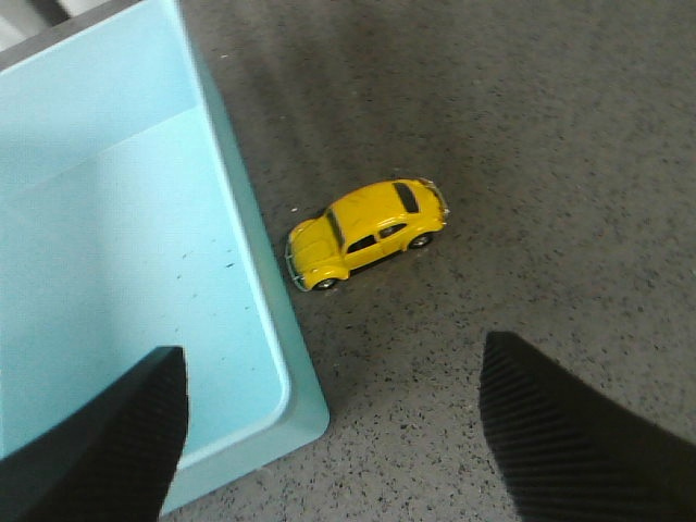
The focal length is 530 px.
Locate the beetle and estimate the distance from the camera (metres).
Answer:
[368, 233], 0.330 metres

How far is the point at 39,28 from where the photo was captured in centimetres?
57.9

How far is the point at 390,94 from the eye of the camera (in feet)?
1.375

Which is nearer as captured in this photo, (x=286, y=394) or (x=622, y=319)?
(x=286, y=394)

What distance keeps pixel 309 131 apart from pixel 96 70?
0.538 ft

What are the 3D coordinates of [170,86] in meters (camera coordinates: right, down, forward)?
(-0.145, -0.122, 0.436)

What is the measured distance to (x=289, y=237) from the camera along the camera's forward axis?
362 mm

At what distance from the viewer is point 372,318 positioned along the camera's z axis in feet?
1.123

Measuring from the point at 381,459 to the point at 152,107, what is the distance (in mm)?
328

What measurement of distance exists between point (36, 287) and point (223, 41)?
0.264 metres

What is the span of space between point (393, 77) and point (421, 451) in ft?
0.910

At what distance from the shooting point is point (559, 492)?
0.082 m

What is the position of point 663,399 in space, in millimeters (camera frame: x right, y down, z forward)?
(166, 86, 284)

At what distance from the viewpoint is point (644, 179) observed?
1.111 ft

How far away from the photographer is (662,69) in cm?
37.0

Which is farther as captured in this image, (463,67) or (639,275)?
(463,67)

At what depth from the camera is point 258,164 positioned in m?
0.421

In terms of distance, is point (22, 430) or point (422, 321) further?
point (22, 430)
